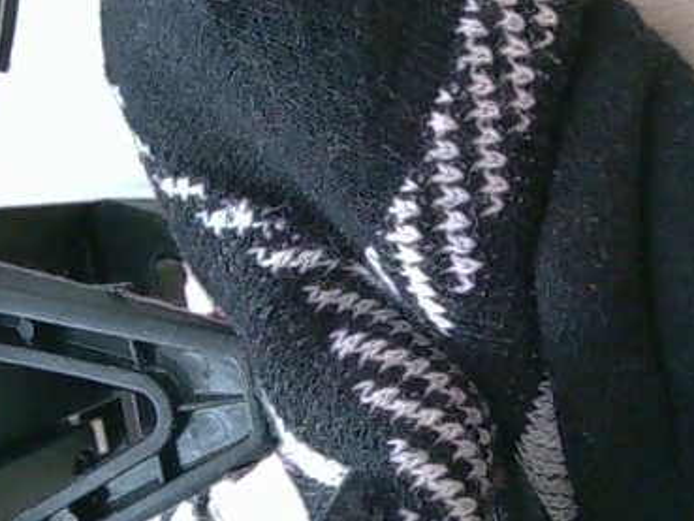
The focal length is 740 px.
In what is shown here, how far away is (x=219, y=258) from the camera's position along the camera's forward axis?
0.082 m

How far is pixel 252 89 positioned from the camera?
72 millimetres

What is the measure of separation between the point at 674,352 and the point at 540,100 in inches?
1.15

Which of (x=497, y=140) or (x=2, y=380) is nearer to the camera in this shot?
(x=497, y=140)

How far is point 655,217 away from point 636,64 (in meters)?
0.016

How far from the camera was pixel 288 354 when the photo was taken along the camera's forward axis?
7.9 cm

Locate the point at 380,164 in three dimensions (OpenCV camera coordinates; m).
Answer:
(0.003, -0.009, 0.072)

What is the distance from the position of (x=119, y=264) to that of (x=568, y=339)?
12.7 cm

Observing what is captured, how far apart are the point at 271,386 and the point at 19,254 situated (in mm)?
100

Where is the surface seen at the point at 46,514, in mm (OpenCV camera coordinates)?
(-46, 39, 120)

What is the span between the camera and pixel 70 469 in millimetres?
143

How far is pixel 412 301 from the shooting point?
7.6cm

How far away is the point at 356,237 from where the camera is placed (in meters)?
0.076

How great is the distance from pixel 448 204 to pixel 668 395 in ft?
0.103

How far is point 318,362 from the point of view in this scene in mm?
77

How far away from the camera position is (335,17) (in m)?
0.069

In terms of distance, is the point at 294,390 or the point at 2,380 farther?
the point at 2,380

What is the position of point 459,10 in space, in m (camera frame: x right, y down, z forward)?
(0.011, -0.024, 0.070)

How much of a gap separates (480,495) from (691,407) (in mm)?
24

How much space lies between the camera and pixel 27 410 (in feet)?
0.449
